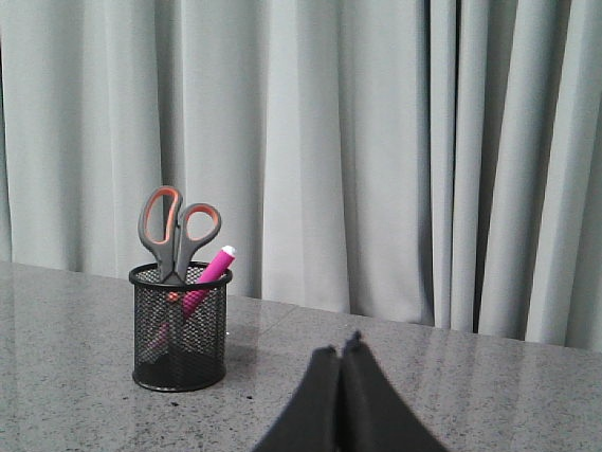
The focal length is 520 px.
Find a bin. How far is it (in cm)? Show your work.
Position in the image: (181, 329)
Edges: (181, 286), (184, 391)
Span in the image = √((184 − 181)² + (391 − 286)²) = 105 px
Physical span ≈ 9.3 cm
Depth = focal length × physical span / span in the image = 520 × 9.3 / 105 = 46.1 cm
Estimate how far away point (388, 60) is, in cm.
67.3
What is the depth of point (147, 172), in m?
0.75
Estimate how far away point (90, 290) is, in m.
0.72
